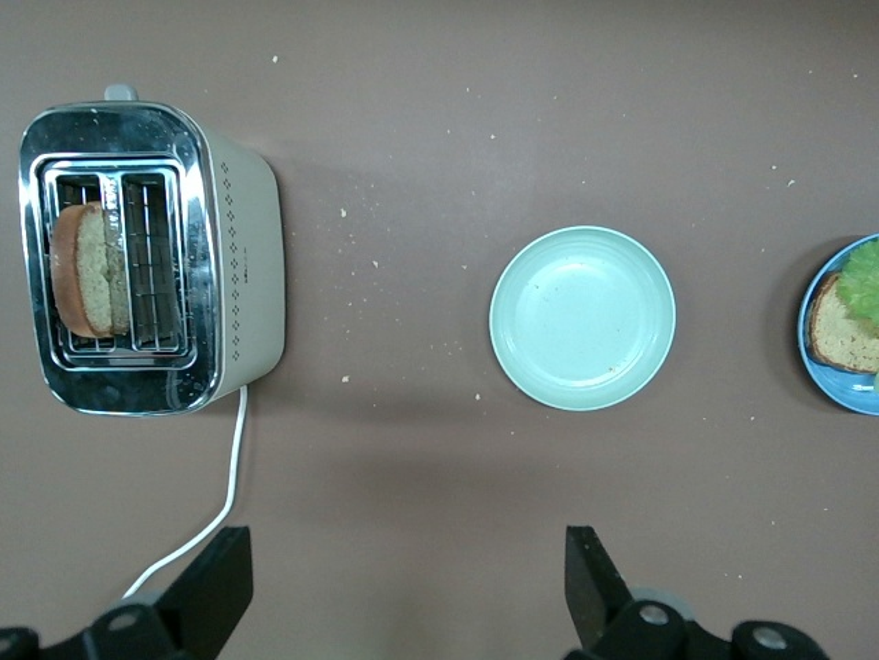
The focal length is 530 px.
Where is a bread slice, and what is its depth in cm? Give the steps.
Location: (87, 260)
Edge pixels: (79, 205), (96, 338)
Apparent size = sqrt((96 - 79)^2 + (338 - 205)^2) = 134 px
True size: about 9.8 cm
Depth = focal length * true size / apparent size = 530 * 9.8 / 134 = 38.8 cm
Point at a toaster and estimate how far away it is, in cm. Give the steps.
Location: (187, 198)
Edge pixels: (143, 101), (164, 414)
Apparent size = sqrt((164 - 143)^2 + (414 - 101)^2) = 314 px
True size: about 24.3 cm
Depth = focal length * true size / apparent size = 530 * 24.3 / 314 = 41.0 cm
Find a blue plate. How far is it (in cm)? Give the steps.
Location: (581, 316)
Edge pixels: (489, 319), (675, 319)
Apparent size = 675 - 489 = 186 px
True size: about 19.8 cm
Depth = focal length * true size / apparent size = 530 * 19.8 / 186 = 56.4 cm
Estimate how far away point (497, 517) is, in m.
0.619
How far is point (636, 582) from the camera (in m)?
0.623
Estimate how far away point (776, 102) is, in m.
0.553
